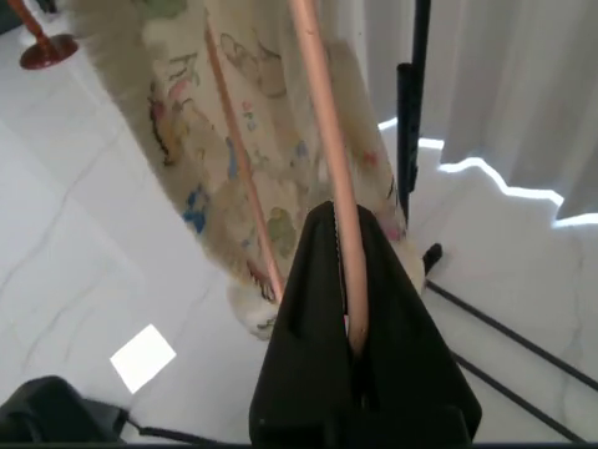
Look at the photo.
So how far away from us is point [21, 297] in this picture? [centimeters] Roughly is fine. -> 140 centimeters
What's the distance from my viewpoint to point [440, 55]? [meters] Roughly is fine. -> 1.19 meters
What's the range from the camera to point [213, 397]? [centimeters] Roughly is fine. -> 110 centimeters
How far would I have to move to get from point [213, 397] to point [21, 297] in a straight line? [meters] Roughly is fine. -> 0.82 meters
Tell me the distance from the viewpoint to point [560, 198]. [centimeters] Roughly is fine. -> 119 centimeters
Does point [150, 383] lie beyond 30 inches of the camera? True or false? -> True
